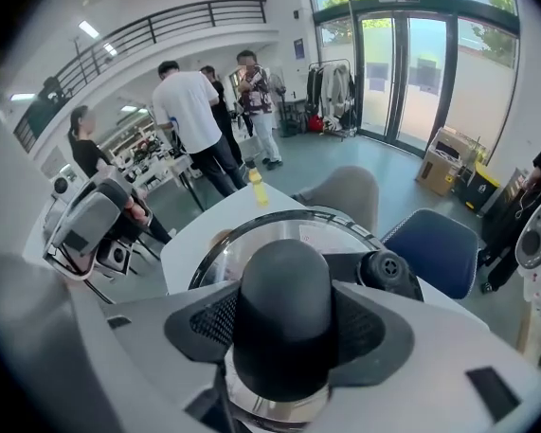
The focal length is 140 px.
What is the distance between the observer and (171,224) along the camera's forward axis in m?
2.196

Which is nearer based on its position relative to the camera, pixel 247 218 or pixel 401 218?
pixel 247 218

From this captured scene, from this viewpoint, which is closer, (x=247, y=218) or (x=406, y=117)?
(x=247, y=218)

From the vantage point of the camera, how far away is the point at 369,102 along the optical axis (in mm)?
2160

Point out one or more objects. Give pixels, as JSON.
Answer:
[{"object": "shiny metal lid", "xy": [265, 233]}]

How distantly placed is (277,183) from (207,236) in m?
1.759

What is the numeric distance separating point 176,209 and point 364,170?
2852 millimetres

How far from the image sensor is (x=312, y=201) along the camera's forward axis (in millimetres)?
862

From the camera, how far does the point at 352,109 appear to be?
2.379 metres

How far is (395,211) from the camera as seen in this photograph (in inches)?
53.89

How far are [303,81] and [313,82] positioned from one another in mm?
713

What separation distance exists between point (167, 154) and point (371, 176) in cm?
226.0

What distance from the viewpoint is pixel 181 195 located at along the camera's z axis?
8.891 ft

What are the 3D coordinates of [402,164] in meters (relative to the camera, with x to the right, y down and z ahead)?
(2.341, -0.939, 1.861)

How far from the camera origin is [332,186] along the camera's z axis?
78.9cm

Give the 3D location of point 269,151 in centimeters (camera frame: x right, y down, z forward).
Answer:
(-3.0, -111.6, 231.7)

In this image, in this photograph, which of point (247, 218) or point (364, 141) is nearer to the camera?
point (247, 218)

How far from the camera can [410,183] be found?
1.555 meters
